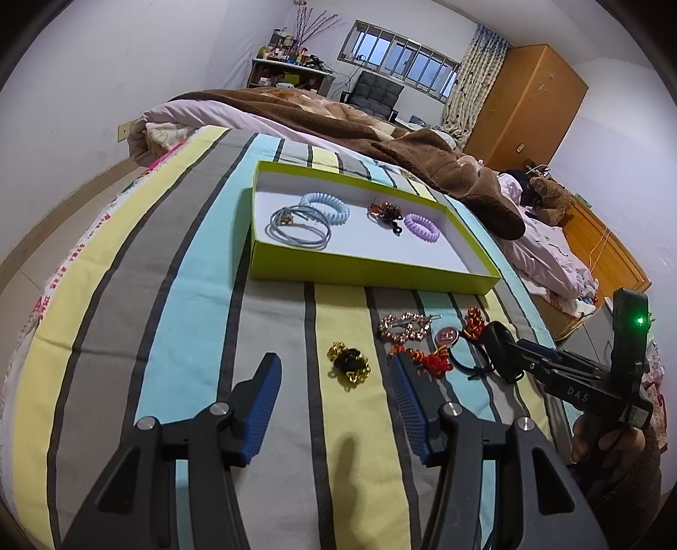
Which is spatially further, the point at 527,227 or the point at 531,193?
the point at 531,193

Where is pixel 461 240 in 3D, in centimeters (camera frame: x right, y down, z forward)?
(17.9, -7.2, 33.1)

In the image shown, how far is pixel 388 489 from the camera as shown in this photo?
112 mm

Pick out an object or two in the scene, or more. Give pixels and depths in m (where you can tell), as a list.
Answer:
- light blue spiral tie [326, 210]
- wooden wardrobe [529, 102]
- rose-gold clip [404, 328]: 0.202 m
- teddy bear [550, 197]
- brown clip [385, 212]: 0.298 m
- green tray [368, 271]: 0.202 m

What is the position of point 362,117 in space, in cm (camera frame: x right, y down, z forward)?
(13.4, -83.3, 103.9)

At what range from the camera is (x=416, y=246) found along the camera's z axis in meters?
0.30

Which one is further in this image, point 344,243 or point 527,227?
point 527,227

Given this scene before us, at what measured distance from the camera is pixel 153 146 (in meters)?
0.47

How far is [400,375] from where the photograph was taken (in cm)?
10.0

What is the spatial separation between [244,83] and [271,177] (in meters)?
2.40

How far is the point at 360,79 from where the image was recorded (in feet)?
6.27

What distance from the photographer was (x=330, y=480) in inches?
4.31

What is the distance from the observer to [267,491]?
9.6 centimetres

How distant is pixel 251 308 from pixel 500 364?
21.8cm

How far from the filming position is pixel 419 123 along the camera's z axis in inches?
86.15

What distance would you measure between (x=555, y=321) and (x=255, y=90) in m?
1.51

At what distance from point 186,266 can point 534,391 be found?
352 millimetres

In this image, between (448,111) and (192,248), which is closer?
(192,248)
